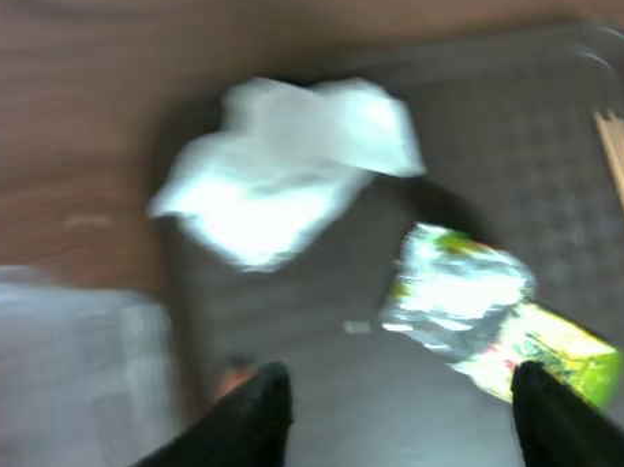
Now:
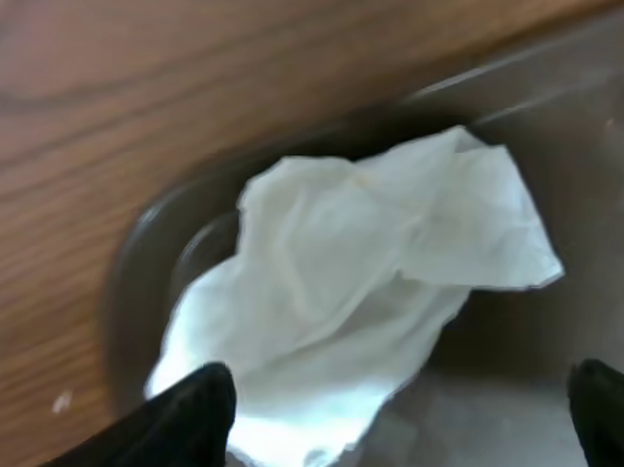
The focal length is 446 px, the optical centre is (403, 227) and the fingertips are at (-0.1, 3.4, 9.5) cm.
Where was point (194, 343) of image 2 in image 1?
[195, 173]
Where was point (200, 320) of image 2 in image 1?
[198, 162]
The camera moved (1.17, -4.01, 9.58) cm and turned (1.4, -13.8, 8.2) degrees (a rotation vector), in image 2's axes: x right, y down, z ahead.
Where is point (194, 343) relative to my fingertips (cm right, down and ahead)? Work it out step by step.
Match in image 1: (195, 173)
Lens distortion: small
With the camera's turn undone = (195, 173) rotated by (-1.4, 13.8, -8.2) degrees = (310, 208)
Parallax in y = 208 − 343 = -135 px
Pixels from centre = 208 − 227 = -19 px
Depth = (focal length × move down − pixels from centre × move ahead) ÷ parallax = (446 × (-4.01) − (-19) × 9.58) ÷ (-135) = (-1788.46 − (-182.02)) ÷ (-135) = -1606.44 ÷ (-135) = 11.9 cm
Right of the camera = (x − centre x) × depth ÷ focal length = (194 − 403) × 11.9 ÷ 446 = -5.6 cm
Down from the camera = (y − centre y) × depth ÷ focal length = (343 − 227) × 11.9 ÷ 446 = 3.1 cm
From the fingertips = (right, down, depth) − fingertips = (-5.6, 3.1, 11.9) − (-0.1, 3.4, 9.5) = (-5.5, -0.3, 2.4) cm
Between the fingers? no
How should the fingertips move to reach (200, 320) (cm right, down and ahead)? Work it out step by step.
Match in image 1: (198, 162)
Lens distortion: small
With the camera's turn undone = (198, 162) rotated by (-1.4, 13.8, -8.2) degrees = (312, 198)
Parallax in y = 198 − 320 = -122 px
Pixels from centre = 198 − 227 = -29 px
Depth = (focal length × move down − pixels from centre × move ahead) ÷ parallax = (446 × (-4.01) − (-29) × 9.58) ÷ (-122) = (-1788.46 − (-277.82)) ÷ (-122) = -1510.64 ÷ (-122) = 12.4 cm
Right of the camera = (x − centre x) × depth ÷ focal length = (200 − 403) × 12.4 ÷ 446 = -5.6 cm
Down from the camera = (y − centre y) × depth ÷ focal length = (320 − 227) × 12.4 ÷ 446 = 2.6 cm
From the fingertips = (right, down, depth) − fingertips = (-5.6, 2.6, 12.4) − (-0.1, 3.4, 9.5) = (-5.5, -0.8, 2.9) cm
Between the fingers? no
